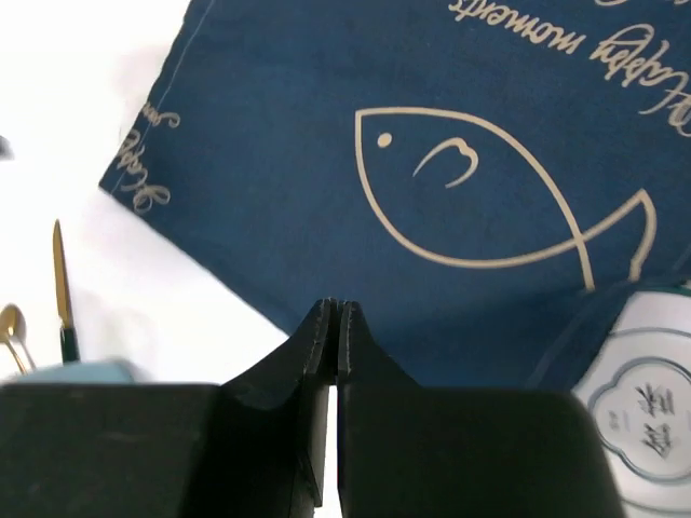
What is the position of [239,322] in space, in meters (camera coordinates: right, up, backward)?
(-0.104, -0.059, -0.378)

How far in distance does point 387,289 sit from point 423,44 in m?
0.19

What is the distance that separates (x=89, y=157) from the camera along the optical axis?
441 millimetres

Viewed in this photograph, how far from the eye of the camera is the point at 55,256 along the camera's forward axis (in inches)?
18.10

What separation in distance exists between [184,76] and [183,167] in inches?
3.41

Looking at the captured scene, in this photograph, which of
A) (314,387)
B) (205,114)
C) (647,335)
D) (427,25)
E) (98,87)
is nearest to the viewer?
(314,387)

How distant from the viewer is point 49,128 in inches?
18.19

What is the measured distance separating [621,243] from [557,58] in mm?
133

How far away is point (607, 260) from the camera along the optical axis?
279 mm

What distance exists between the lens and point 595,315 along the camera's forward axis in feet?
0.92

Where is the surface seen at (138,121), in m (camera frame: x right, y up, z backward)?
(-0.213, 0.133, -0.414)

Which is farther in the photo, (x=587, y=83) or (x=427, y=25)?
(x=427, y=25)

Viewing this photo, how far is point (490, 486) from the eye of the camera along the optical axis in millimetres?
29

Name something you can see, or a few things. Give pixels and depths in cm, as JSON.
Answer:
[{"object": "plate", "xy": [637, 416], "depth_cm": 27.4}, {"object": "mat", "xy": [454, 248], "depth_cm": 31.3}]

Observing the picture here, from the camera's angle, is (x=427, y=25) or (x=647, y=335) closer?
(x=647, y=335)

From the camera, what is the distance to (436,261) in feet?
1.04

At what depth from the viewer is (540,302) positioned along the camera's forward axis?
293 millimetres

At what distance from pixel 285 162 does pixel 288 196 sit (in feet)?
0.10
